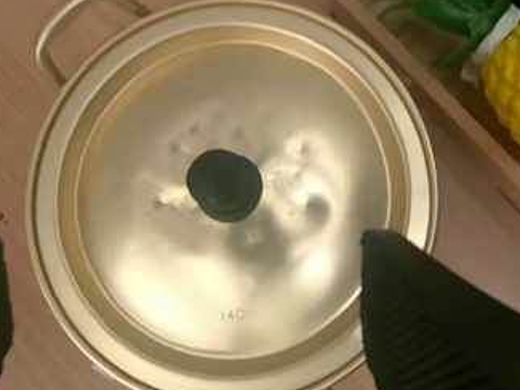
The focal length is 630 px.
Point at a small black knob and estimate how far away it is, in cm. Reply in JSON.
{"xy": [224, 181], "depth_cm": 23.4}
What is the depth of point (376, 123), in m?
0.263
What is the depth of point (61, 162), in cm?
26.6
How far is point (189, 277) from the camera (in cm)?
25.2
